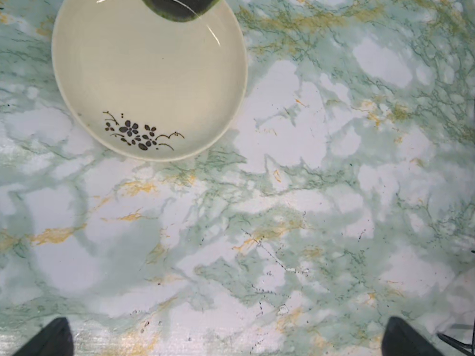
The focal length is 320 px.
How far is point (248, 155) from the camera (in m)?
0.296
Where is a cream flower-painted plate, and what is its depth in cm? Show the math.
Position in the image: (147, 40)
Endpoints: (52, 58), (246, 58)
Span in pixels = 246 - 52 = 194 px
Physical span ≈ 15.2 cm
Depth = focal length · physical span / span in pixels = 320 · 15.2 / 194 = 25.1 cm
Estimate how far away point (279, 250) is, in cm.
30.6
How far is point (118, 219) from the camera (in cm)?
25.6
